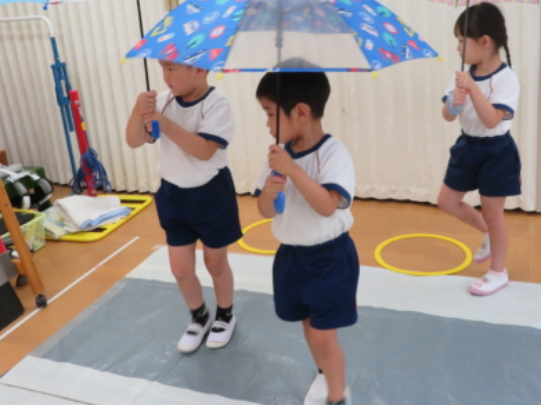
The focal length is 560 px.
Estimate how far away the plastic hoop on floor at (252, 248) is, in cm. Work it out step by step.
Edge pixels: (238, 245), (271, 219)
Real size: about 22.0 cm
Size in the image = sqrt((271 - 238)^2 + (245 - 219)^2) = 42 px
Depth = focal length * real size / size in the image = 560 * 22.0 / 42 = 293.3 cm
